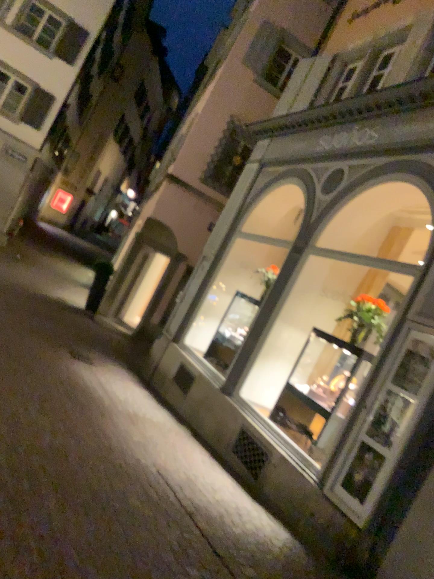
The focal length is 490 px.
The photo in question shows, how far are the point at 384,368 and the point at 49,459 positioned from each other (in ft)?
8.82

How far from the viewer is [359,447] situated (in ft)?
13.0

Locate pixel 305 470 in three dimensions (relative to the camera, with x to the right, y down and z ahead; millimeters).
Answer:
(794, 1674, 4355)

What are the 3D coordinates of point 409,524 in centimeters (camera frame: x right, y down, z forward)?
(136, 170, 342)

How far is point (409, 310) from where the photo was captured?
4.08m

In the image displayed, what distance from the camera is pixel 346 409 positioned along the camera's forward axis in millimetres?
4543

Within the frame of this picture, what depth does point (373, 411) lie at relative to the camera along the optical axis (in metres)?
3.96

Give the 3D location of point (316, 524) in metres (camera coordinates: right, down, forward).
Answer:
(0.80, 1.92, 3.88)

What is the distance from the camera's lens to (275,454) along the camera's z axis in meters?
4.73

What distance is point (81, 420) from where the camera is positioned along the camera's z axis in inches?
176

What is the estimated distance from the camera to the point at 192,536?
3180 millimetres

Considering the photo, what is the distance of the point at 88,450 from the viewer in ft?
12.5

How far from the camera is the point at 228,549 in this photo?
3203 mm

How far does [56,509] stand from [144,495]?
0.89m
